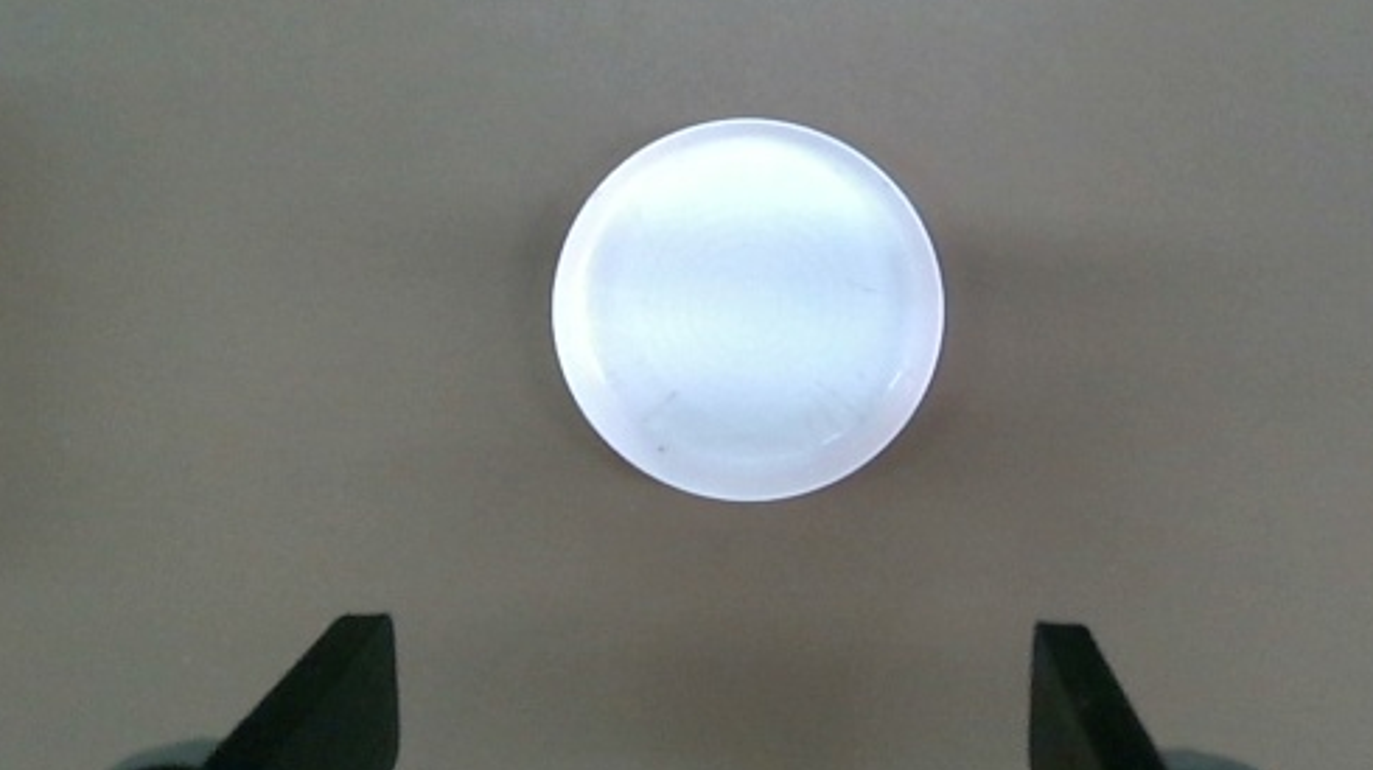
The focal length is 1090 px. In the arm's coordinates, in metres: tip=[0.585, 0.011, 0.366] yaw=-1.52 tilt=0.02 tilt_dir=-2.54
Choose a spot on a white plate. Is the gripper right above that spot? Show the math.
White plate: at (746, 303)
Where the gripper would land: (758, 280)
Gap right in the image ≈ -0.006 m
Gap up in the image ≈ -0.012 m
Image right, in the arm's axes = (cos(yaw), sin(yaw)) = (cos(-1.52), sin(-1.52)) = (0.051, -0.999)
Image up, in the arm's axes = (-sin(yaw), cos(yaw)) = (0.999, 0.051)
Move = gap right × image right + gap up × image up = -0.006 × (0.051, -0.999) + (-0.012) × (0.999, 0.051) = (-0.012, 0.005) m
Target = tip + move = (0.585, 0.011) + (-0.012, 0.005) = (0.573, 0.016) m
Length of the move = √((-0.012)² + 0.005²) = 0.013 m
Lined up (within 0.02 m)? 0.013 < 0.02, so yes
